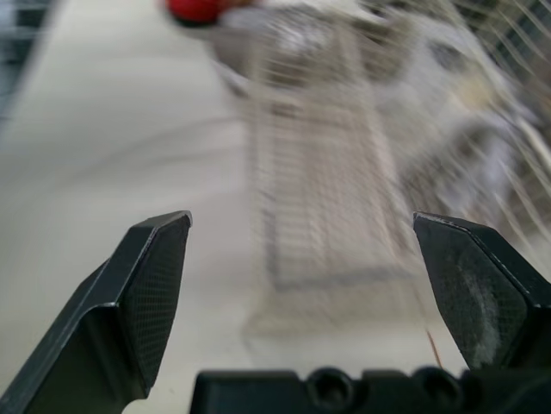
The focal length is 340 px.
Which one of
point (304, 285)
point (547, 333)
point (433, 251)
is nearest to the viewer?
point (547, 333)

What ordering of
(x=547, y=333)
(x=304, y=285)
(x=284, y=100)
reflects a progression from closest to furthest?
1. (x=547, y=333)
2. (x=304, y=285)
3. (x=284, y=100)

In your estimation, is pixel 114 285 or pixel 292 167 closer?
pixel 114 285

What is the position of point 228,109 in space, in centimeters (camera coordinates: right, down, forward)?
(-5.3, -11.0, 37.5)

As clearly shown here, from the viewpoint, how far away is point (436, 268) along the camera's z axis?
0.09 meters

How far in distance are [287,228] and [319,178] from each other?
0.243 feet

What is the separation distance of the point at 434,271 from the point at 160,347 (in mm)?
72

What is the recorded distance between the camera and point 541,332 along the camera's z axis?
5.9cm

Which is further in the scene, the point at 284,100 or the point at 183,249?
the point at 284,100

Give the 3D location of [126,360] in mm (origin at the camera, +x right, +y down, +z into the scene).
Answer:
(-29, 29, 63)

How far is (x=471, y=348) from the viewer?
7.3 centimetres

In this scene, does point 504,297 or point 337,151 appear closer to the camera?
point 504,297

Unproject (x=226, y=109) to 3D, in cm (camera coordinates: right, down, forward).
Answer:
(-5.5, -10.8, 37.4)

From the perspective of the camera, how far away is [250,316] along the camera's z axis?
0.26m

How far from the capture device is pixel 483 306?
0.227ft

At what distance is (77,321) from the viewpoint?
0.06m

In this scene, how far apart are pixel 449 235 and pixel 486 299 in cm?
1.8

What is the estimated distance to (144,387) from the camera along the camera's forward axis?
6.8 centimetres

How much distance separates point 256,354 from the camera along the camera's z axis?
244 millimetres

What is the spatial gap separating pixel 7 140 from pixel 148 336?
312 millimetres

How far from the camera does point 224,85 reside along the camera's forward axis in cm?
39.3

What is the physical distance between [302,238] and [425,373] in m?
0.26

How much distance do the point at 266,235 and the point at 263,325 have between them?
0.08 m
